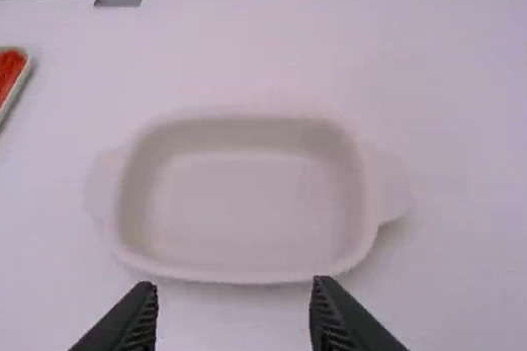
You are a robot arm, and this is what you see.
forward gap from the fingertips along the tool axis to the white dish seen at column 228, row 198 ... 214 millimeters
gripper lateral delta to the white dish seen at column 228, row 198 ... 6 millimeters to the left
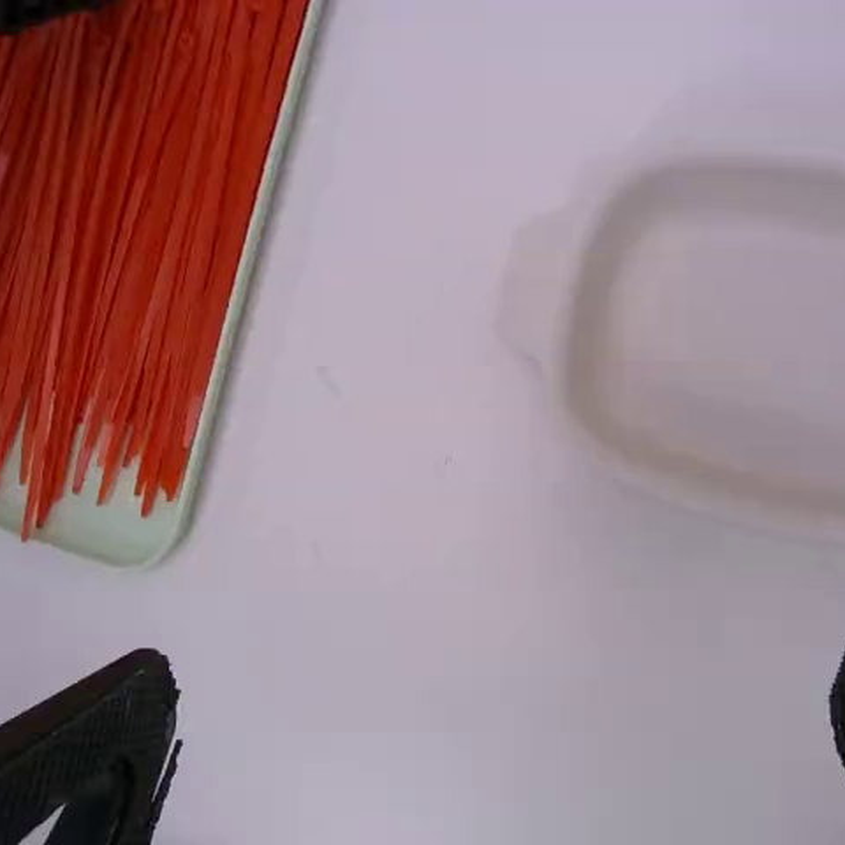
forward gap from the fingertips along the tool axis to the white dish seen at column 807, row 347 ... 215 millimeters
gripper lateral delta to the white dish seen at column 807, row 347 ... 131 millimeters to the right
